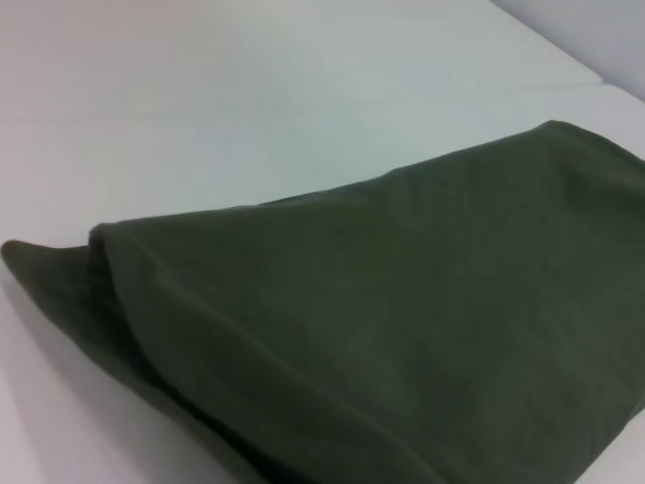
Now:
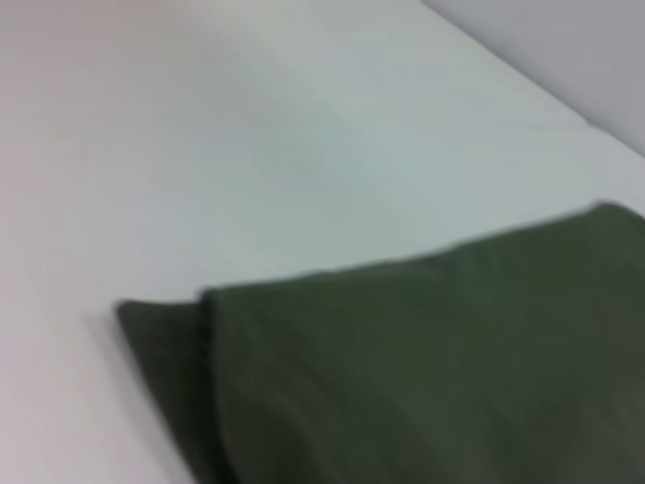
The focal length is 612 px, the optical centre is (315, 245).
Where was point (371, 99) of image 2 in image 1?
[377, 68]
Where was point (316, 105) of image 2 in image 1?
[319, 78]
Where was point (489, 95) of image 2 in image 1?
[503, 55]
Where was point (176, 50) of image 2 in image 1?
[164, 24]
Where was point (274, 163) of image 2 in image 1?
[275, 149]
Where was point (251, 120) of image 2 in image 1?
[248, 100]
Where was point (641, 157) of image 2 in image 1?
out of view
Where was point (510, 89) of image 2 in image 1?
[524, 47]
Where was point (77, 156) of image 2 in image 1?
[56, 154]
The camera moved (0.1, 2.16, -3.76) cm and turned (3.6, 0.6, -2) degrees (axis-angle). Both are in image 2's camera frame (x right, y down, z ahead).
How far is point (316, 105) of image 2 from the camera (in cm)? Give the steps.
Match in image 1: (319, 78)
Lens distortion: small
With the camera's turn undone = (319, 78) rotated by (-3.6, -0.6, 2) degrees = (318, 119)
Disparity in y = 119 - 105 = 14 px
Pixels from centre = 119 - 245 = -126 px
Depth = (focal length * move down - pixels from centre * move ahead) / disparity = (612 * 2.16 - (-126) * (-3.76)) / 14 = (1321.92 - 473.76) / 14 = 848.16 / 14 = 60.6 cm
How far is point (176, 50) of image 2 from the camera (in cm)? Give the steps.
Match in image 1: (164, 24)
Lens distortion: small
With the camera's turn undone = (164, 24) rotated by (-3.6, -0.6, 2) degrees = (167, 61)
Disparity in y = 61 - 50 = 11 px
Pixels from centre = 61 - 245 = -184 px
Depth = (focal length * move down - pixels from centre * move ahead) / disparity = (612 * 2.16 - (-184) * (-3.76)) / 11 = (1321.92 - 691.84) / 11 = 630.08 / 11 = 57.3 cm
